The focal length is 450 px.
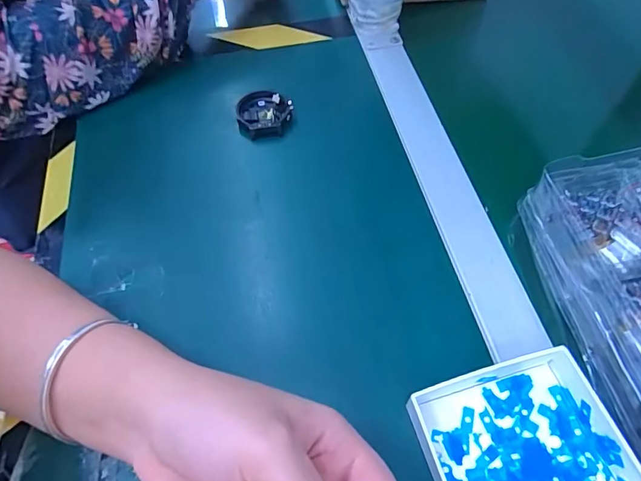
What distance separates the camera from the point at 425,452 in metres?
0.26

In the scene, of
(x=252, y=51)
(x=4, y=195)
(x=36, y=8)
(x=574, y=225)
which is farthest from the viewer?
(x=4, y=195)

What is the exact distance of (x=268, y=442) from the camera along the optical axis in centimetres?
16.7

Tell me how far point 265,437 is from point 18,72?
15.08 inches

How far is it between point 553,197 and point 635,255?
5.9 centimetres

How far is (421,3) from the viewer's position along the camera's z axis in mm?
514

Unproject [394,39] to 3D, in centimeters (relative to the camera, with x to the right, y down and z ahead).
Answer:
(7.7, -21.0, 46.8)

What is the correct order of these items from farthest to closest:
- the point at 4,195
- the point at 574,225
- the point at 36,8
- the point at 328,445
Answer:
1. the point at 4,195
2. the point at 36,8
3. the point at 574,225
4. the point at 328,445

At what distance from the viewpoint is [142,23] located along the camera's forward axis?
0.41 m

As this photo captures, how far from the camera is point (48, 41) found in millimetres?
383

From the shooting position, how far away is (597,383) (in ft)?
0.91

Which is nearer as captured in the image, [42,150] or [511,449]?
[511,449]

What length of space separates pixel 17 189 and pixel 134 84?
291 mm

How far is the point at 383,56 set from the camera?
1.561 feet

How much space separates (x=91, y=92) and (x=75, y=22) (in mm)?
59

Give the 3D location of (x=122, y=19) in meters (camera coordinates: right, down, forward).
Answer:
(-0.180, -0.201, 0.408)

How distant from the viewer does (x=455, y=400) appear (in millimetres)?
273

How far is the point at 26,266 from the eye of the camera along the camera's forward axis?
270mm

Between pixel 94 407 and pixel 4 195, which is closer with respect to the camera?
pixel 94 407

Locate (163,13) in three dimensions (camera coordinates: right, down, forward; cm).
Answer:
(-15.0, -21.8, 43.1)

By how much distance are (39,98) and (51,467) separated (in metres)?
0.31

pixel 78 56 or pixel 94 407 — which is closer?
pixel 94 407

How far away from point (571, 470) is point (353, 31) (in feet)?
1.45
